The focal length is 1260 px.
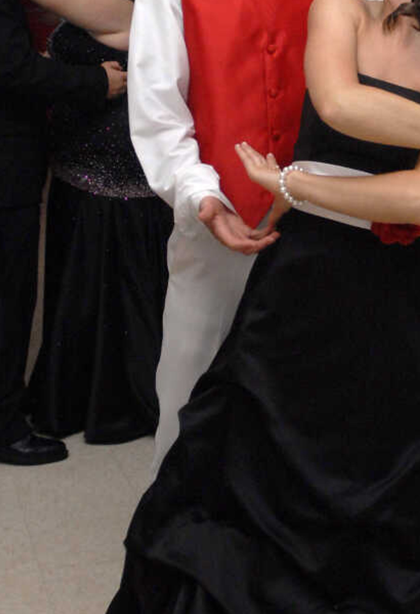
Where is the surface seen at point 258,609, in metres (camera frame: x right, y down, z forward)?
(0.08, 0.47, 1.95)

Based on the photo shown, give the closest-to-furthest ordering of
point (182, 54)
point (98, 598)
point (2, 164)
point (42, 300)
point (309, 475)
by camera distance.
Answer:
point (309, 475), point (182, 54), point (98, 598), point (2, 164), point (42, 300)

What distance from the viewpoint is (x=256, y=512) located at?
1.99 metres

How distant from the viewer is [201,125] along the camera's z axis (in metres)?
2.38

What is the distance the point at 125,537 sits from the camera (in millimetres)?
2741

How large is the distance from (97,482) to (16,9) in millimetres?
1280

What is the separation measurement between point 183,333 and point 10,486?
1224mm

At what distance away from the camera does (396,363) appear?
1997 mm

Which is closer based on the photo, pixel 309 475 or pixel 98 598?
pixel 309 475

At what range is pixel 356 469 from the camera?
6.58 ft

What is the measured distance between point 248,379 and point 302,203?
0.95ft

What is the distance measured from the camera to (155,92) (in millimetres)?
2331

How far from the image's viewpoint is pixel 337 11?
1.93 m

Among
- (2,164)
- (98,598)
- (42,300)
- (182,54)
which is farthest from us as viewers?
(42,300)

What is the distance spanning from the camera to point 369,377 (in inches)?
78.4

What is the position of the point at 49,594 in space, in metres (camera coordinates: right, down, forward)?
(-0.35, 0.64, 2.84)

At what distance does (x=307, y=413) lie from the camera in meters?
1.99

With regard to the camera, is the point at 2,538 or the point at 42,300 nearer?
the point at 2,538

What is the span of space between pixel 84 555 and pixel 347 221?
1.37m

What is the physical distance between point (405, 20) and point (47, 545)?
170 cm

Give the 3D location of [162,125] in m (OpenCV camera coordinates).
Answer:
(-0.09, -0.34, 2.33)

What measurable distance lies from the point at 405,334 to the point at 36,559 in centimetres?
136
